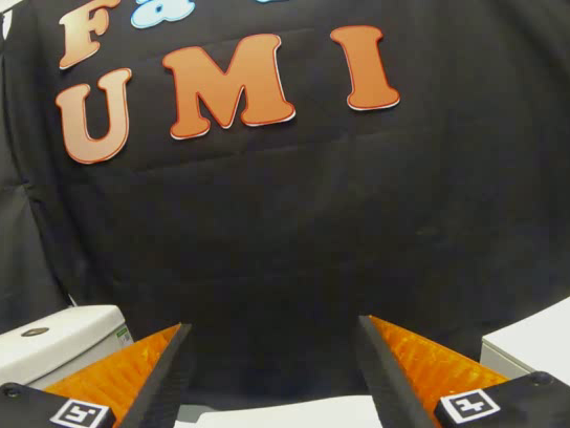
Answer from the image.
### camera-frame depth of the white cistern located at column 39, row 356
The white cistern located at column 39, row 356 sits about 362 mm away.

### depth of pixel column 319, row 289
Pixel column 319, row 289 sits about 1077 mm away.

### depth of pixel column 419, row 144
Pixel column 419, row 144 sits about 993 mm away.

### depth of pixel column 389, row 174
Pixel column 389, row 174 sits about 1007 mm away.

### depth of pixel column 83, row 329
Pixel column 83, row 329 sits about 484 mm away.

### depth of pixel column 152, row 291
Pixel column 152, row 291 sits about 1116 mm away.

